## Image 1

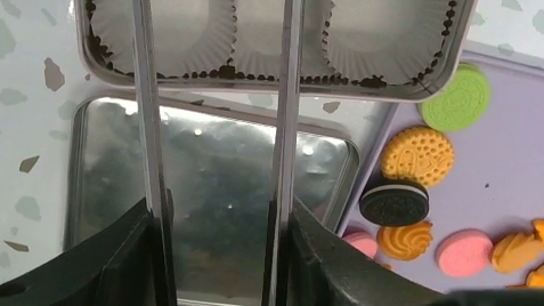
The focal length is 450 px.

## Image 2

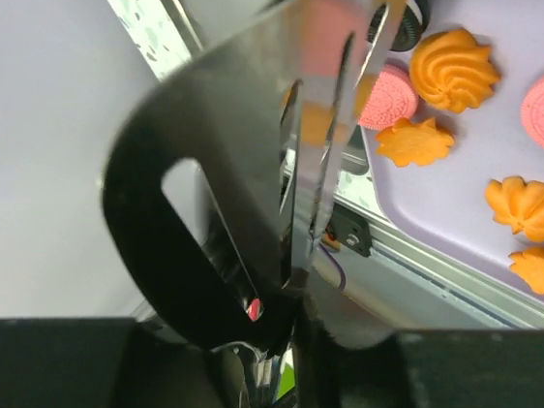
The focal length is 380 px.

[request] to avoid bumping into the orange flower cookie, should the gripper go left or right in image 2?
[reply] Left
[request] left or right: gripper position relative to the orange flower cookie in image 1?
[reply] Left
